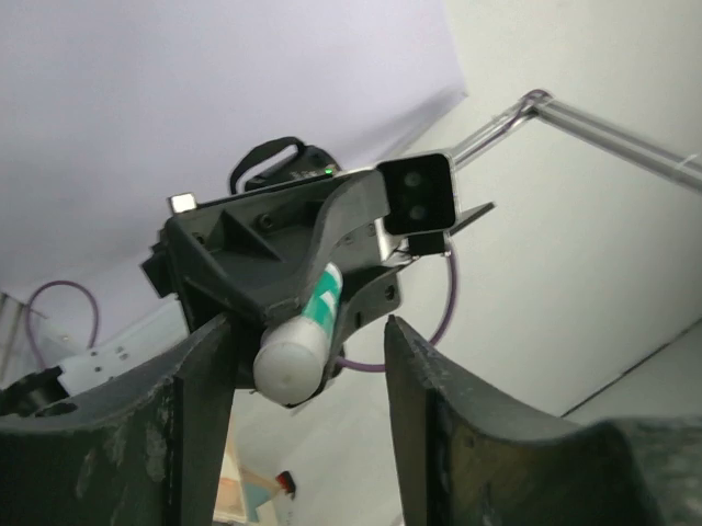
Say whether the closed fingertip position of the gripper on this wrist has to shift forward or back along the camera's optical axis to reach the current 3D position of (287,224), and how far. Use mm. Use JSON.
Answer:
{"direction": "forward", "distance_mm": 57}

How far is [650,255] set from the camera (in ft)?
5.726

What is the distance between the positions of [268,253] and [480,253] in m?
1.269

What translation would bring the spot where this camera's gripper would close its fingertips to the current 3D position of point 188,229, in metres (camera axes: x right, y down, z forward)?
(-0.050, -0.031, 0.030)

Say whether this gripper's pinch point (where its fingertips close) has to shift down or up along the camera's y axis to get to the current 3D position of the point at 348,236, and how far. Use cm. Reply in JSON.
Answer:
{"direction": "up", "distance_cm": 3.1}

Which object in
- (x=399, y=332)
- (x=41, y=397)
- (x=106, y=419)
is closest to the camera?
(x=106, y=419)

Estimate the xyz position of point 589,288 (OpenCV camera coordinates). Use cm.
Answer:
(84.5, 9.2, 170.9)

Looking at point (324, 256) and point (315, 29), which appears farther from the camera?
point (315, 29)

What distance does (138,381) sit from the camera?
8.8 centimetres

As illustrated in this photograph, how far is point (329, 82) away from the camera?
2.613 ft

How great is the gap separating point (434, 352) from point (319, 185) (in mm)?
123

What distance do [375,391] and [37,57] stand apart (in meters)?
1.317

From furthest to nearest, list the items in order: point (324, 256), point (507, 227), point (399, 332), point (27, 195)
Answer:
point (507, 227)
point (27, 195)
point (324, 256)
point (399, 332)

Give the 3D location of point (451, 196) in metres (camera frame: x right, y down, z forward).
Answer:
(0.054, -0.036, 0.260)

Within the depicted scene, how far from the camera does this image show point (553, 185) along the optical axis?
4.354 ft

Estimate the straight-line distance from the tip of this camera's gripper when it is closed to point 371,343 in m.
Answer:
1.297

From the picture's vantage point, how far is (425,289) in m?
1.365

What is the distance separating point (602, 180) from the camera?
1398mm

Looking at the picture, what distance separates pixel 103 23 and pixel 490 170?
0.905 metres

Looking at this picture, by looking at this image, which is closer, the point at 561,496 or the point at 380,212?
the point at 561,496

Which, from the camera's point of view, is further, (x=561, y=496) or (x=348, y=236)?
(x=348, y=236)

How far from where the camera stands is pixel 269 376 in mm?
116

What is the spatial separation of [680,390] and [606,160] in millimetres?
1441

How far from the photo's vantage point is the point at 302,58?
750 mm

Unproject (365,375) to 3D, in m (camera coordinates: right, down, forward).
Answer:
(0.046, 0.361, 1.522)

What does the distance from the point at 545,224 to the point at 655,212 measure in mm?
484

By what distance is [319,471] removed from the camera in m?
1.700
